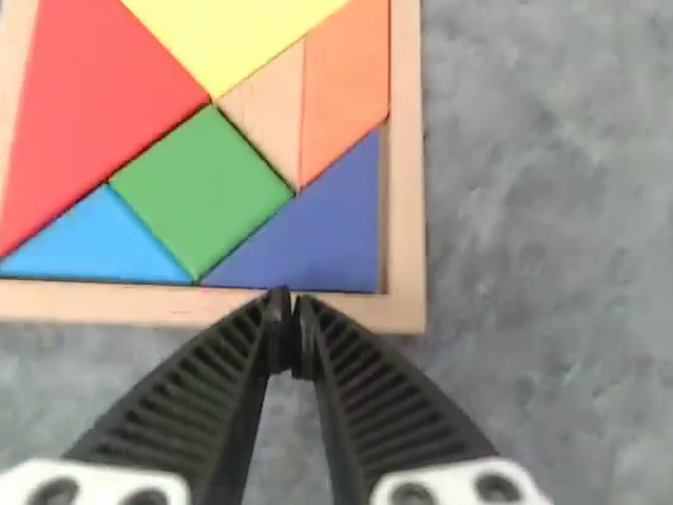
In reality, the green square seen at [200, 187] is 3.5 cm wide.
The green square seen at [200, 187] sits 14.7 cm from the camera.
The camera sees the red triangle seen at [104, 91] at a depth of 14.9 cm.
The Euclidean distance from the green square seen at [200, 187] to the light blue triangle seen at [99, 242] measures 2.9 cm.
